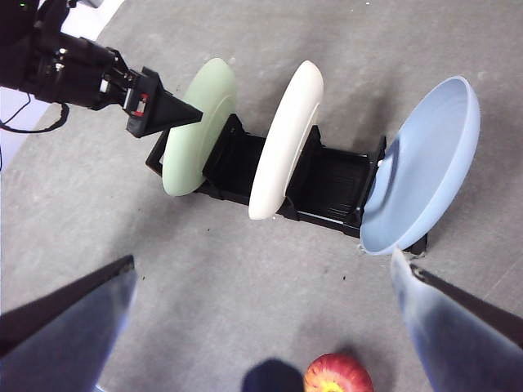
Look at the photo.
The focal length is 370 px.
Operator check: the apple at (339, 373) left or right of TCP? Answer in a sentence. To center on the apple at (339, 373), the arm must translate right.
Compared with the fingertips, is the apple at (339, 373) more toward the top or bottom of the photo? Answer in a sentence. The apple at (339, 373) is closer to the bottom edge than the fingertips.
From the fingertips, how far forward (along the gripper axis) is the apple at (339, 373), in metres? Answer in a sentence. The approach-axis offset between the TCP and the apple at (339, 373) is 0.155 metres.
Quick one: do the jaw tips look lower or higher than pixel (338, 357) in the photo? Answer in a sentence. The jaw tips are higher in the photo.
